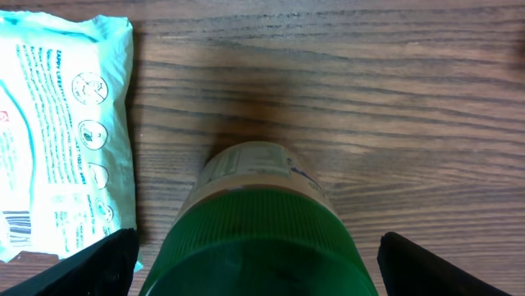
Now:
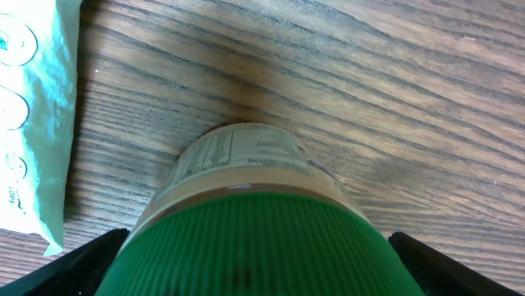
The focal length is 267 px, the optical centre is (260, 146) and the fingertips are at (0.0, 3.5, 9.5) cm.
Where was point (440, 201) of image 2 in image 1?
[430, 176]
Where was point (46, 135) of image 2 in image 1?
[119, 187]
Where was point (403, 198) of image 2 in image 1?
[396, 180]
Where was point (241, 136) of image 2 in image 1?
[246, 152]
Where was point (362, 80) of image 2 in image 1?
[335, 96]
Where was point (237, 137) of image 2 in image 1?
[243, 154]
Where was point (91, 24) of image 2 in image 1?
[132, 105]
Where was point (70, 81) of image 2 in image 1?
[127, 148]
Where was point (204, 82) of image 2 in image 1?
[215, 126]
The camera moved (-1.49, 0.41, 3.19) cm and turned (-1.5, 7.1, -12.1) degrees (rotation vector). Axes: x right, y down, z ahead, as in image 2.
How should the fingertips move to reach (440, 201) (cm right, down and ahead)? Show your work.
Same point in image 1: (430, 176)
Lens distortion: small
Corrected for the turn = (430, 176) rotated by (1.5, -7.1, 12.1) degrees = (378, 196)
Parallax in x = 378 − 440 = -62 px
Pixels from centre = 378 − 260 = 118 px
Depth = (focal length × move right − pixels from centre × move ahead) ÷ parallax = (267 × (-1.49) − 118 × 3.19) ÷ (-62) = (-397.83 − 376.42) ÷ (-62) = -774.25 ÷ (-62) = 12.5 cm
Right of the camera = (x − centre x) × depth ÷ focal length = (440 − 260) × 12.5 ÷ 267 = 8.4 cm
Down from the camera = (y − centre y) × depth ÷ focal length = (201 − 146) × 12.5 ÷ 267 = 2.6 cm
Offset = (right, down, depth) − fingertips = (8.4, 2.6, 12.5) − (0.0, 3.5, 9.5) = (8.4, -0.9, 3.0) cm
Between the fingers? no
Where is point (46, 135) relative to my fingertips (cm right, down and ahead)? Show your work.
Same point in image 1: (119, 187)
Lens distortion: small
Corrected for the turn = (119, 187) rotated by (1.5, -7.1, 12.1) degrees = (69, 146)
Parallax in x = 69 − 46 = 23 px
Pixels from centre = 69 − 260 = -191 px
Depth = (focal length × move right − pixels from centre × move ahead) ÷ parallax = (267 × (-1.49) − (-191) × 3.19) ÷ 23 = (-397.83 − (-609.29)) ÷ 23 = 211.46 ÷ 23 = 9.2 cm
Right of the camera ≈ -7.5 cm
Down from the camera ≈ -0.4 cm
Offset = (right, down, depth) − fingertips = (-7.5, -0.4, 9.2) − (0.0, 3.5, 9.5) = (-7.5, -3.9, -0.3) cm
Between the fingers? no
